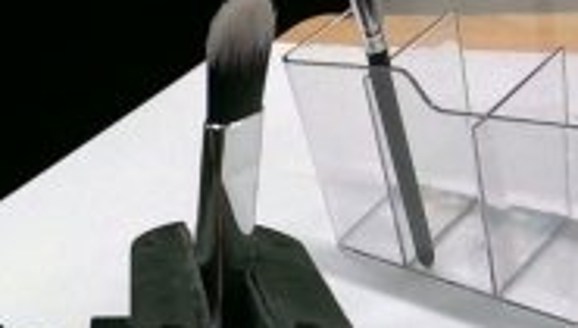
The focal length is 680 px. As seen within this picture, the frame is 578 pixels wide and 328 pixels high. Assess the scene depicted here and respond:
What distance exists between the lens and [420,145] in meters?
0.266

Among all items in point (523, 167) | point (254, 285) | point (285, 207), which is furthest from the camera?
point (285, 207)

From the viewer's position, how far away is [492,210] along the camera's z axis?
26.1cm

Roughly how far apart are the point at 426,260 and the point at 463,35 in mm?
93

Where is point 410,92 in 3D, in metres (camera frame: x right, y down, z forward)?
(0.041, -0.024, 0.254)

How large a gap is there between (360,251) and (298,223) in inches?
1.84

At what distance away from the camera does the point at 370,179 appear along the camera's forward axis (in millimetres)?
297

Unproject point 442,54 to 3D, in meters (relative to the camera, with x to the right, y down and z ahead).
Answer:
(0.061, -0.044, 0.305)

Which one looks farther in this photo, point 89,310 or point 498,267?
point 89,310

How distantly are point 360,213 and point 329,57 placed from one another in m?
0.070

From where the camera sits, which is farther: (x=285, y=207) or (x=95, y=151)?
(x=95, y=151)

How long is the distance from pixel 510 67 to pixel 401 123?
5.7 centimetres

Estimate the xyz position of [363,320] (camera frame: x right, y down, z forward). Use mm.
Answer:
(31, 67, 294)

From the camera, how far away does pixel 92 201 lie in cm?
45.2

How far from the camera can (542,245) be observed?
10.08 inches

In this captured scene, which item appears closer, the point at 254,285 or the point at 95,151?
the point at 254,285

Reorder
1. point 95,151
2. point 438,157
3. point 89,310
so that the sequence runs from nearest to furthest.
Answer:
1. point 438,157
2. point 89,310
3. point 95,151

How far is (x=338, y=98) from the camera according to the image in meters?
0.283

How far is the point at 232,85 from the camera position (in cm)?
8.8

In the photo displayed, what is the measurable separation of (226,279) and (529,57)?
228 millimetres

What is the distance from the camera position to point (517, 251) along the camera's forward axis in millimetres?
264

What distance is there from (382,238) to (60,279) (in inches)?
7.37

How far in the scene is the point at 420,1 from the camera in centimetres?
30.7
